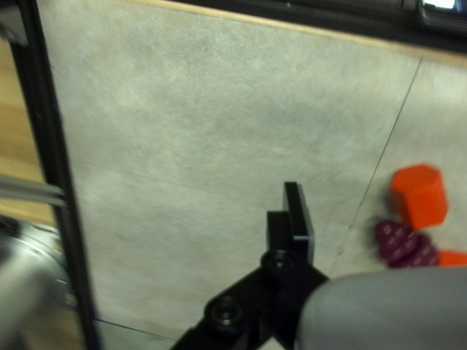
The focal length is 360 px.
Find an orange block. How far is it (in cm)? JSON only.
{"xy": [416, 183], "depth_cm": 29.5}
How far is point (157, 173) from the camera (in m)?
0.376
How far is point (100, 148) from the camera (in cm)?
37.1
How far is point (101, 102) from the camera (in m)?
0.340
